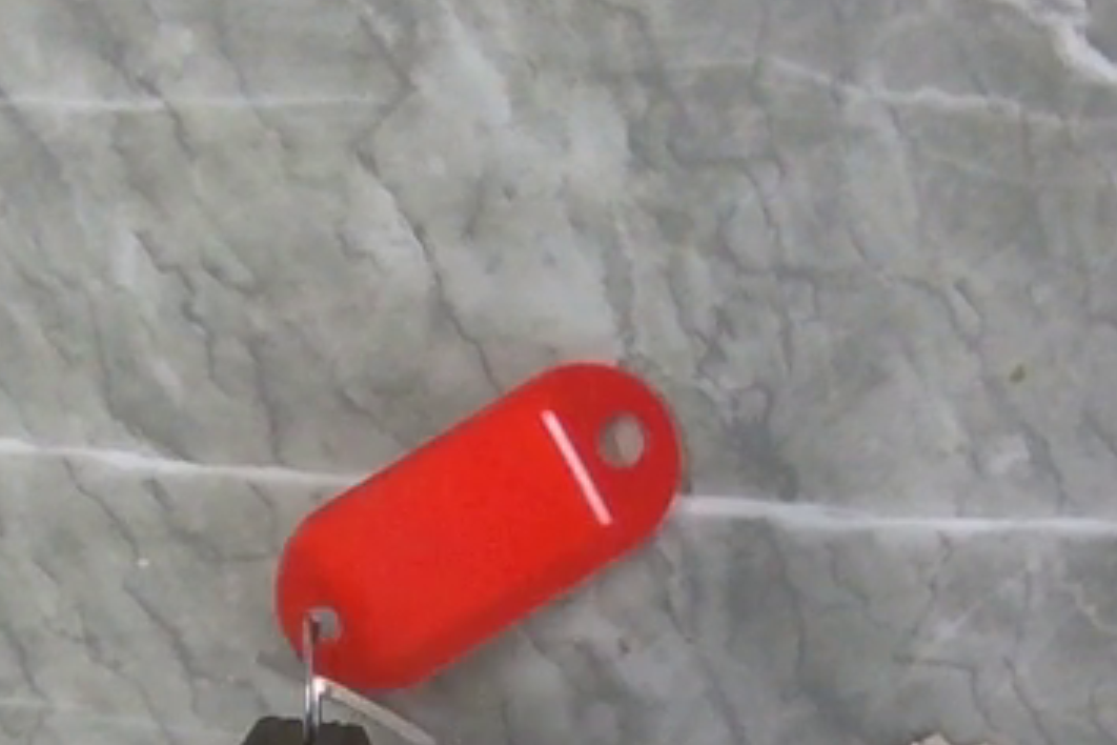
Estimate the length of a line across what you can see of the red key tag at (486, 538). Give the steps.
True size ≈ 2.2 cm
Edge pixels: (430, 444), (530, 612)
Size in pixels = √((530 − 430)² + (612 − 444)²) = 196 px
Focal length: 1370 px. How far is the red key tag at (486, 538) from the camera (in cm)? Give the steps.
Depth = focal length × true size ÷ size in pixels = 1370 × 2.2 ÷ 196 = 15.4 cm
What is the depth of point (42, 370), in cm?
16.0
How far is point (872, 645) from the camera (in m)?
0.162
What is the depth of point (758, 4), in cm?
14.0
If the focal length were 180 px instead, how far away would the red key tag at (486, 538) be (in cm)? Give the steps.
Depth = focal length × true size ÷ size in pixels = 180 × 2.2 ÷ 196 = 2.0 cm
